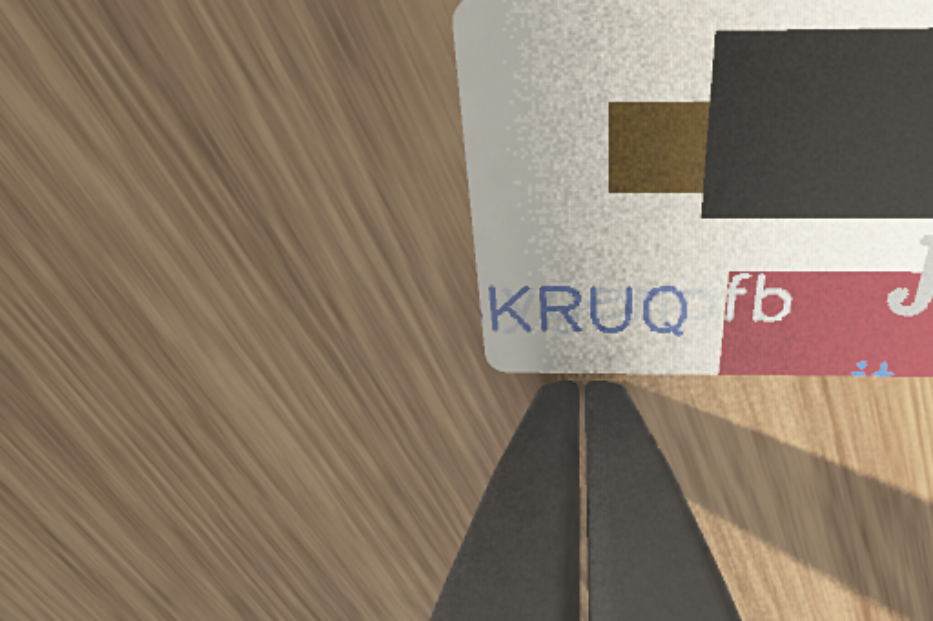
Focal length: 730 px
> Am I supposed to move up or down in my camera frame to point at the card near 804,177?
up
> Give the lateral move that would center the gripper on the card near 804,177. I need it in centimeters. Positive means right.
2.7
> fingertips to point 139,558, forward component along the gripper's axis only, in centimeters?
0.5
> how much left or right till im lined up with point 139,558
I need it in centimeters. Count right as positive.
-8.2
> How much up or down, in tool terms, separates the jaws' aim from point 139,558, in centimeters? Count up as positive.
-4.3
